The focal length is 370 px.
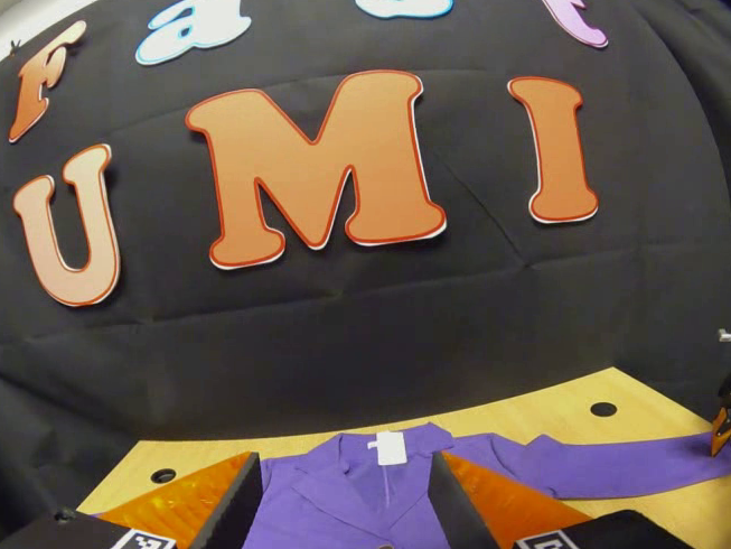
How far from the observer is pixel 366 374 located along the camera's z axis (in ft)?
2.163

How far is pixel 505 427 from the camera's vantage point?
0.603 m

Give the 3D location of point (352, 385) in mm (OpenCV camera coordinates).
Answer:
(-25, 245, 666)

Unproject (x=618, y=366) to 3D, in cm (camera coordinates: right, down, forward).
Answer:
(64.6, 23.9, 71.2)

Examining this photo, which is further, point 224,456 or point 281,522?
point 224,456

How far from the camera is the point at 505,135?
1.800 feet

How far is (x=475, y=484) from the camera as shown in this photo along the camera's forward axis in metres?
0.108

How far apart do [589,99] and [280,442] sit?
1.049 m

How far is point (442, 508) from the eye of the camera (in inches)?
4.48

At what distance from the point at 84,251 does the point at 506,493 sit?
751 millimetres

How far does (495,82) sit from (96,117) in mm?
743

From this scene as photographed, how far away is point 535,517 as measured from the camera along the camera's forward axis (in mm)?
78

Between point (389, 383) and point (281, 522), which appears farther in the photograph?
point (389, 383)

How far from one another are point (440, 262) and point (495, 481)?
1.670 feet

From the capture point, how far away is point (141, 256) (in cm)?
55.2

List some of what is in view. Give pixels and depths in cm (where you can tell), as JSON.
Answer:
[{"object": "wooden table", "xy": [667, 518]}, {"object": "tabletop", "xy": [605, 409], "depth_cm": 56.2}]

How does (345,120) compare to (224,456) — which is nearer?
(345,120)

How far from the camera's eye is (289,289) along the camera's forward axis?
594 mm
